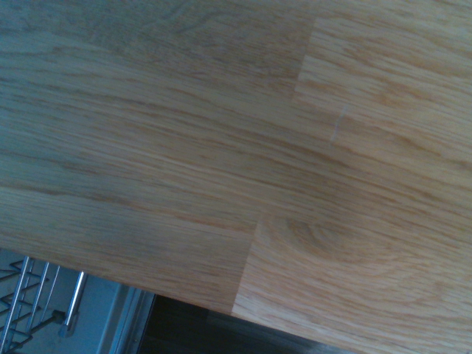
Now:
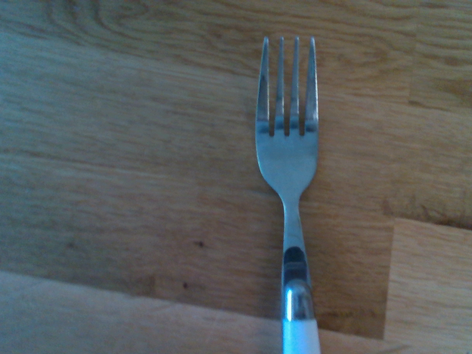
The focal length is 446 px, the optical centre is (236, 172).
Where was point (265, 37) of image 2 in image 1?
out of view
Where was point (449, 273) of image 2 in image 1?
out of view
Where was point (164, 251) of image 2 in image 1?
out of view
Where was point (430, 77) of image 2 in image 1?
out of view
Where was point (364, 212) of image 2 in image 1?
out of view
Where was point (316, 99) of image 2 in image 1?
out of view
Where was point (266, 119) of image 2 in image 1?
out of view
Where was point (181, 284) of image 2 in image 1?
out of view
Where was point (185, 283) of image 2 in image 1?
out of view
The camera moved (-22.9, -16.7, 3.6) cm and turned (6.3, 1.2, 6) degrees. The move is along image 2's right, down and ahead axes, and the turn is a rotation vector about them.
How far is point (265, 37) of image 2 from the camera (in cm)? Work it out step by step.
Same point in image 1: out of view, so can't triangulate
Depth by eye ≈ 20.9 cm
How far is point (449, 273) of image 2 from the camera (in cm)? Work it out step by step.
Same point in image 1: out of view, so can't triangulate
Depth by eye ≈ 19.2 cm
